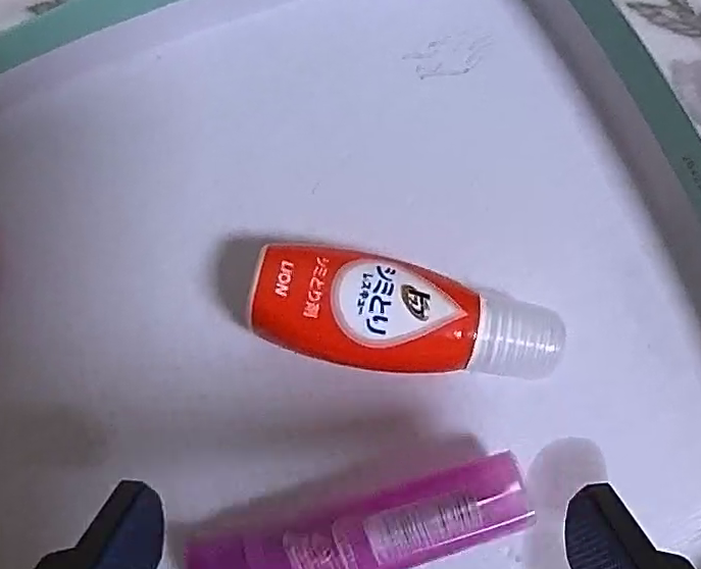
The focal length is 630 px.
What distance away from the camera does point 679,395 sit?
15.8 centimetres

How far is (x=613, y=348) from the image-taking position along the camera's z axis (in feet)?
0.528

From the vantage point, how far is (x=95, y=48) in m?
0.169

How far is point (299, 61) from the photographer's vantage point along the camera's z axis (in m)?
0.180

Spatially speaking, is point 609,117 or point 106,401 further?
point 609,117

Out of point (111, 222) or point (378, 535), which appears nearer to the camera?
point (378, 535)

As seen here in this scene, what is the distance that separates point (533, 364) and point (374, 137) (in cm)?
7.7

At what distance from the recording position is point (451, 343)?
13.9cm

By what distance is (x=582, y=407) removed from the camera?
0.511 ft

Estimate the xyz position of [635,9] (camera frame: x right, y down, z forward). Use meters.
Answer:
(0.104, -0.103, 0.199)

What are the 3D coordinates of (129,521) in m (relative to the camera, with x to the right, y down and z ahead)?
(-0.038, 0.040, 0.097)

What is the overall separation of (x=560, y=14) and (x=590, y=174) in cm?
5.5

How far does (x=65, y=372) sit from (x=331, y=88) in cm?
10.9

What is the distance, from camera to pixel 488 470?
143 millimetres

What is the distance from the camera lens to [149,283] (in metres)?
0.159

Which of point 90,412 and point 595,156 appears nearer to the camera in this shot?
point 90,412

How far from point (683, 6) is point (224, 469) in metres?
0.229

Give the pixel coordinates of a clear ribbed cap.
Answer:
(517,339)
